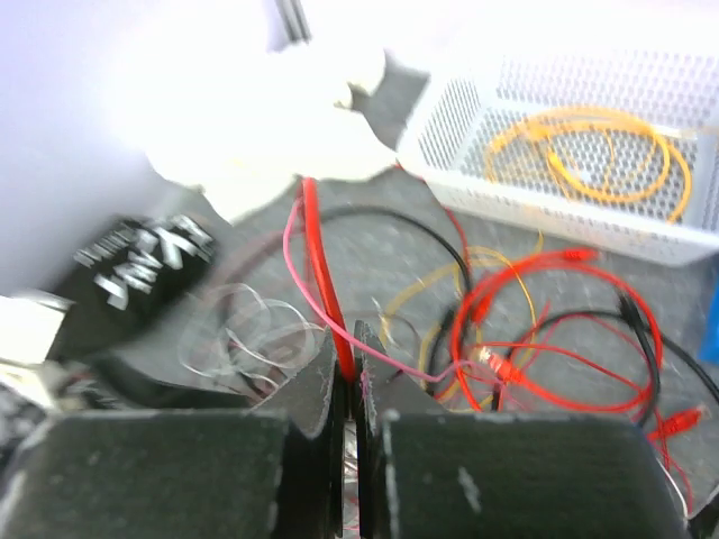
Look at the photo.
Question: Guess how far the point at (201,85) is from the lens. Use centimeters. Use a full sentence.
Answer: The distance from the camera to the point at (201,85) is 66.2 cm.

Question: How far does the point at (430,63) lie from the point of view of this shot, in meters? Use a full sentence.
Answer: The point at (430,63) lies at roughly 0.697 m from the camera.

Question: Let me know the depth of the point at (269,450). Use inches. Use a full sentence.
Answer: The depth of the point at (269,450) is 1.3 in.

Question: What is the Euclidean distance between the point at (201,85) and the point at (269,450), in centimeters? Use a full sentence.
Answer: The segment joining the point at (201,85) and the point at (269,450) has a length of 73.1 cm.

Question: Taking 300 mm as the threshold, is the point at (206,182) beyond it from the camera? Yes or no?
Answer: Yes

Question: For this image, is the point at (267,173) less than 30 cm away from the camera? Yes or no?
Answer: No

